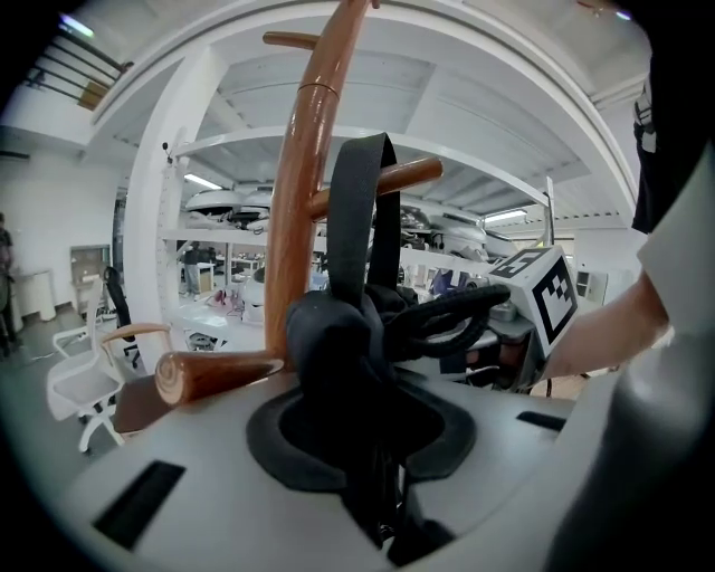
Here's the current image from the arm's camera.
**Say how far the short brown wooden peg at x=411, y=174 is from the surface at x=449, y=202. [inches]**
52.7 in

**Say the depth of the short brown wooden peg at x=411, y=174. [inches]**
3.7 in

**Distance to the surface at x=231, y=327 exceeds distance to the surface at x=349, y=135 by how much? [inches]**
6.2 in

**What's the depth of the surface at x=225, y=190 in this frame? [inches]**
27.4 in

**I want to know how far the surface at x=348, y=242 is from the camera. [inches]**
3.4 in

**which is nearer, the surface at x=504, y=245 or the surface at x=449, y=202**
the surface at x=504, y=245

